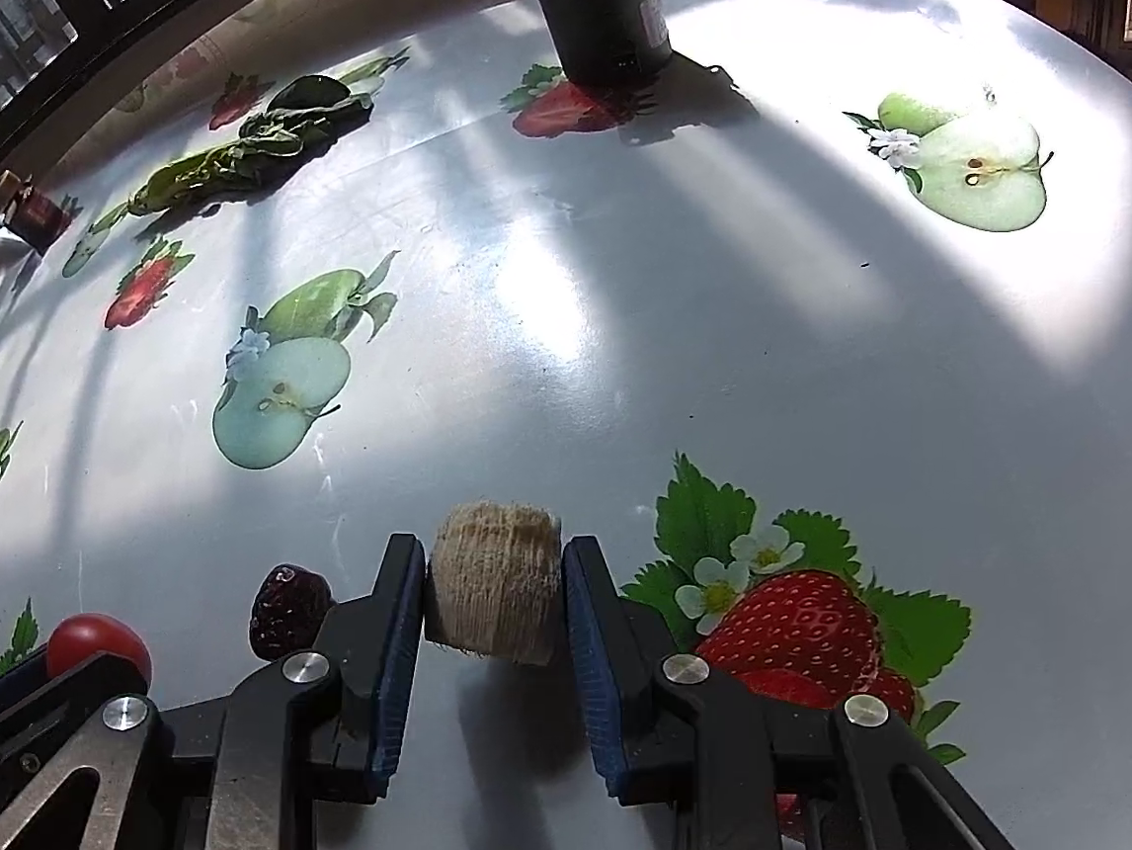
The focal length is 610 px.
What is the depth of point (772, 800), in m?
0.051
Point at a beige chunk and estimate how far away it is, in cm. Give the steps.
Location: (498, 556)
Opposite edges: (430, 574), (559, 588)
Size in the image = sqrt((559 - 430)**2 + (588 - 574)**2) = 130 px
Real size ~ 2.4 cm
Depth = focal length * real size / size in the image = 610 * 2.4 / 130 = 11.3 cm
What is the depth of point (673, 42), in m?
0.267
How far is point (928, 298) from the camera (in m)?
0.136
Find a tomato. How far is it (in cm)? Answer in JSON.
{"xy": [81, 637], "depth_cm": 12.7}
